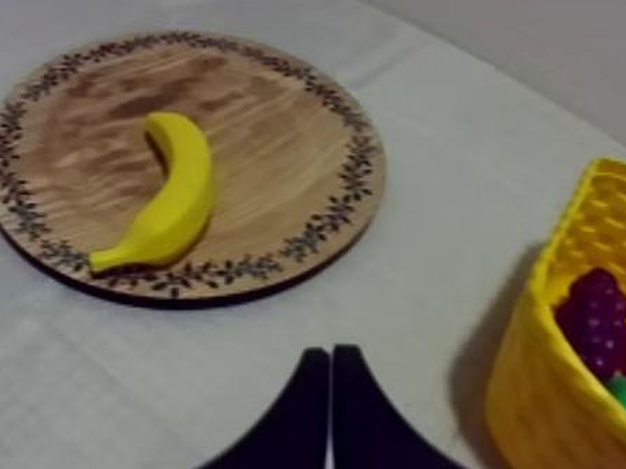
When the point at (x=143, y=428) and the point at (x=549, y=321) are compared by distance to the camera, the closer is the point at (x=549, y=321).
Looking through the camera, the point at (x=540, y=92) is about 22.8 in away.
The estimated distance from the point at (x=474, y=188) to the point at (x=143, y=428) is 12.2 in.
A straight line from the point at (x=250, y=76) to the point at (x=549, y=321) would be 13.4 in long.
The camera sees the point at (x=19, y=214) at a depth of 12.0 in.
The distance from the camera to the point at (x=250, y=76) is 18.2 in.
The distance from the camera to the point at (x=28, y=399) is 9.5 in.
